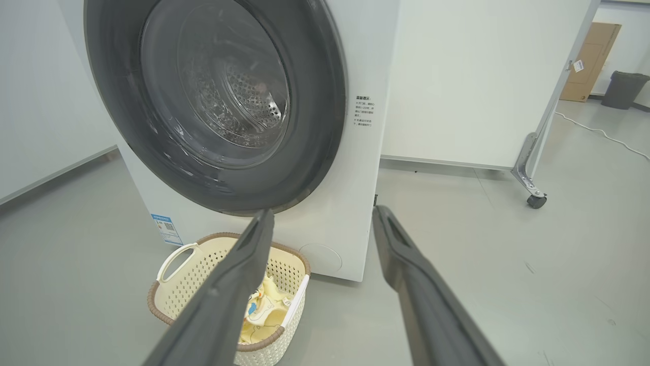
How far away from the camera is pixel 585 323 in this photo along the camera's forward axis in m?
0.55

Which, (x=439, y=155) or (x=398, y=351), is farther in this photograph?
(x=439, y=155)

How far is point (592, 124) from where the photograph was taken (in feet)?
5.58

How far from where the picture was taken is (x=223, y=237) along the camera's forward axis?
0.60 m

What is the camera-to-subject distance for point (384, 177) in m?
1.10

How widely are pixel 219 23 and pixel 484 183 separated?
1093 mm

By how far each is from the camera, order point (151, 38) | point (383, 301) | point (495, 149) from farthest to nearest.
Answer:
point (495, 149), point (383, 301), point (151, 38)

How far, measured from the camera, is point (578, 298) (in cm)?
60.3

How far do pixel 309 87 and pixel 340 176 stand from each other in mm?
168

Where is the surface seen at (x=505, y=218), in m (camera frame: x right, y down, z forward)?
(0.622, 0.120, 0.869)

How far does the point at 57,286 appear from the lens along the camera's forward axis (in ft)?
2.07

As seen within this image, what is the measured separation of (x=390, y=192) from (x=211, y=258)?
68.1cm

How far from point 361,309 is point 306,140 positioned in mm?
419

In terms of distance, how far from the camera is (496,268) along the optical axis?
2.260ft

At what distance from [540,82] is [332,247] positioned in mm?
925

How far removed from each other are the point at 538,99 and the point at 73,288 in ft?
5.08

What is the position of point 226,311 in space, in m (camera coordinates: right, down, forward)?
(-0.026, 0.034, 0.068)

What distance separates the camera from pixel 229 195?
51.0 cm

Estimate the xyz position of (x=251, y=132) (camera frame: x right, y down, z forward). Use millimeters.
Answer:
(-148, -102, 510)

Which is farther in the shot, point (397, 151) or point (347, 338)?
point (397, 151)

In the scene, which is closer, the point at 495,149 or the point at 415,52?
the point at 415,52

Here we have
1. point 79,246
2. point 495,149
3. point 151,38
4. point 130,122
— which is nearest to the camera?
point 151,38

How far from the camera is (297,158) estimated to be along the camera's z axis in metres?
0.43
